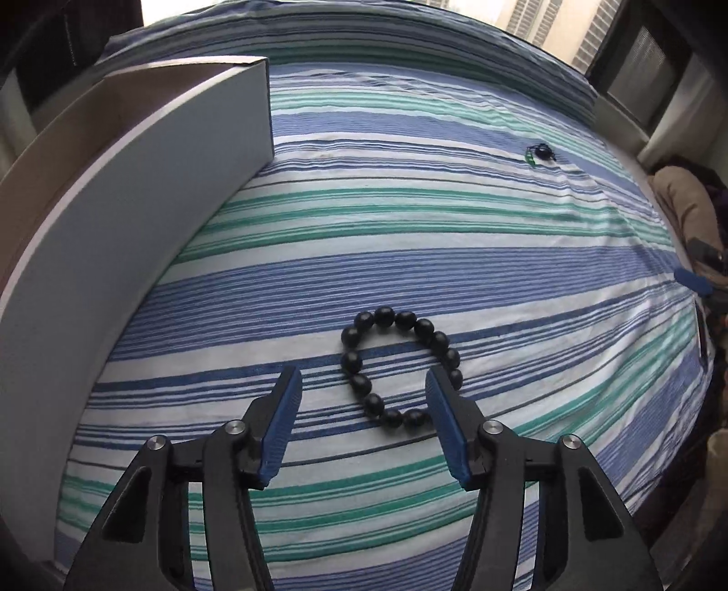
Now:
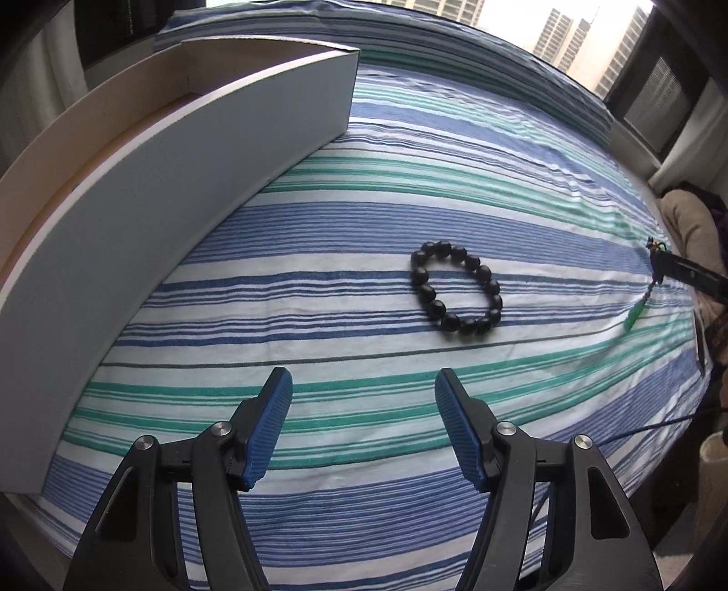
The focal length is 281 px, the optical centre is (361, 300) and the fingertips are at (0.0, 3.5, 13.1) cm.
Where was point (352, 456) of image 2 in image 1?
[291, 555]
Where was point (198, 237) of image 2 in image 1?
[117, 332]
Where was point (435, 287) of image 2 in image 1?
[374, 371]
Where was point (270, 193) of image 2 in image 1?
[182, 263]
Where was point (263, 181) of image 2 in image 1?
[176, 247]
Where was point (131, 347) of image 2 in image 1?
[87, 447]
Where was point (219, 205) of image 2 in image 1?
[134, 286]
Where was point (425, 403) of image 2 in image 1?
[361, 507]
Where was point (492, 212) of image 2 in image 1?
[456, 242]
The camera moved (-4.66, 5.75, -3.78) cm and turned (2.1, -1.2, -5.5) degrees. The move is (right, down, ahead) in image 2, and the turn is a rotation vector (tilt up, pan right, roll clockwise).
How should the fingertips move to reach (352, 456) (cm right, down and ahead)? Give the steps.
In image 1: (291, 555)
Lens distortion: too large to triangulate
Estimated depth ≈ 14.1 cm
Right of the camera ≈ -0.5 cm
Down from the camera ≈ 8.7 cm
Offset = (right, down, depth) − fingertips = (-0.5, 8.7, 14.1) − (0.0, 3.5, 13.1) = (-0.5, 5.2, 1.0) cm
Between the fingers? no
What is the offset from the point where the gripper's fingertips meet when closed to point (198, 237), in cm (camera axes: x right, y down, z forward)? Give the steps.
In image 1: (117, 332)
Lens distortion: too large to triangulate
Estimated depth ≈ 17.8 cm
Right of the camera ≈ -12.1 cm
Down from the camera ≈ -4.7 cm
Offset = (right, down, depth) − fingertips = (-12.1, -4.7, 17.8) − (0.0, 3.5, 13.1) = (-12.1, -8.2, 4.7) cm
Between the fingers? no
